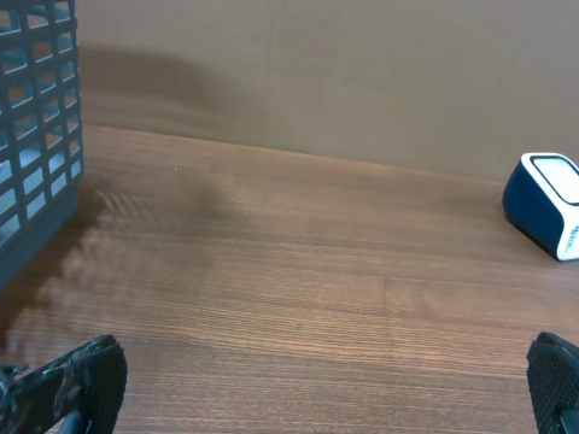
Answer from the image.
How far should the hand move laterally to line up with the grey basket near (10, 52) in inches?

8.6 inches to the left.

How far in front of the end effector tip, along its axis, is the grey basket in inches?

About 8.6 inches.

Using the camera on my hand, how far up or down is the grey basket from where I point in inches?

2.3 inches up.

